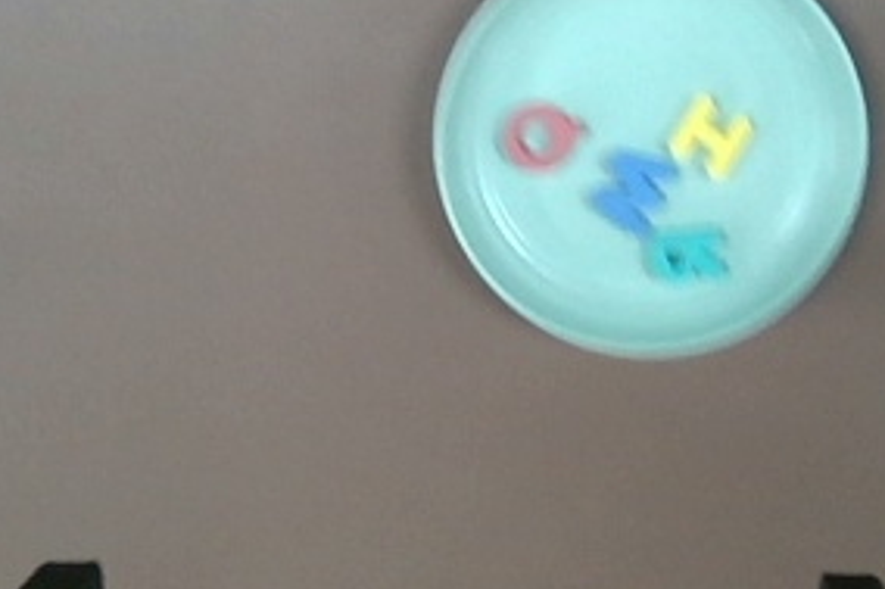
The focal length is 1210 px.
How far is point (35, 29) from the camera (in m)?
0.58
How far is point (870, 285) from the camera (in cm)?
59.6
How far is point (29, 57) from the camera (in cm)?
58.5
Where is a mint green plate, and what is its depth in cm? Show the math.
Position in the image: (649, 138)
Edges: (434, 141), (867, 141)
Apparent size = 867 − 434 = 433 px
Physical size ≈ 20.0 cm
Distance = focal length × physical size ÷ apparent size = 1210 × 20.0 ÷ 433 = 55.9 cm
